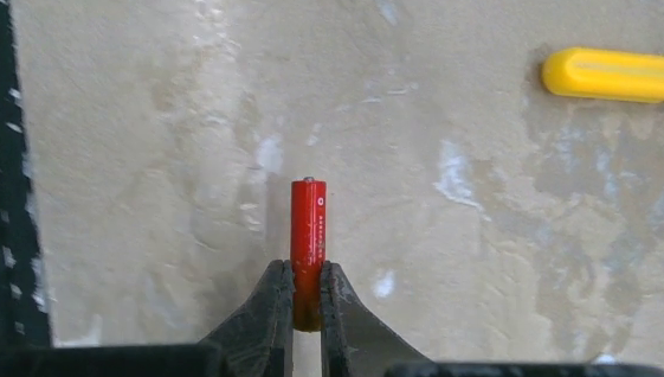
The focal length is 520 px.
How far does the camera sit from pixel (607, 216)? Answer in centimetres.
21.1 centimetres
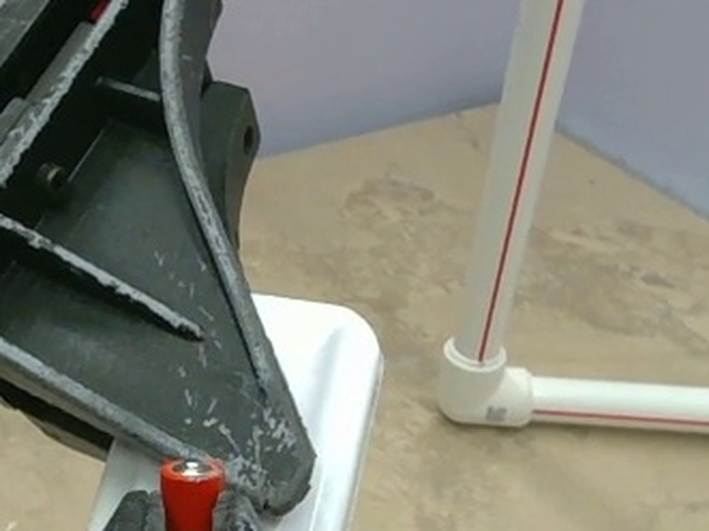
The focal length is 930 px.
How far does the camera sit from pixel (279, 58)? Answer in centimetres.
77.9 centimetres
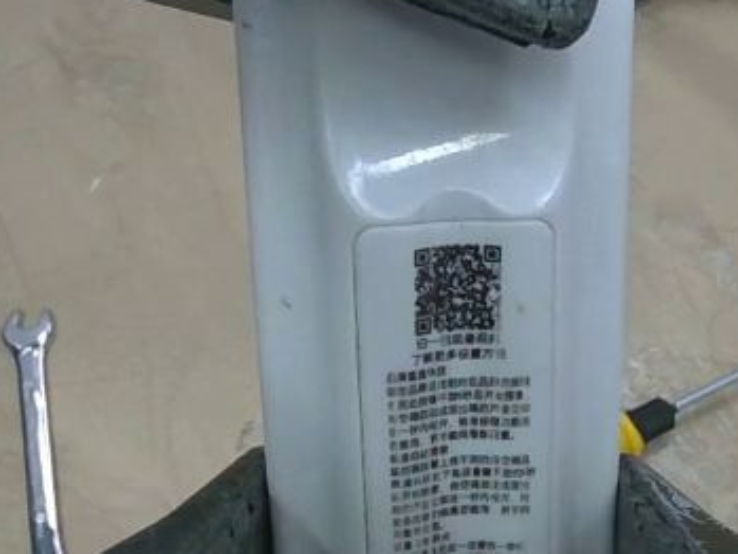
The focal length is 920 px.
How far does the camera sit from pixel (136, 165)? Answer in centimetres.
44.1 centimetres
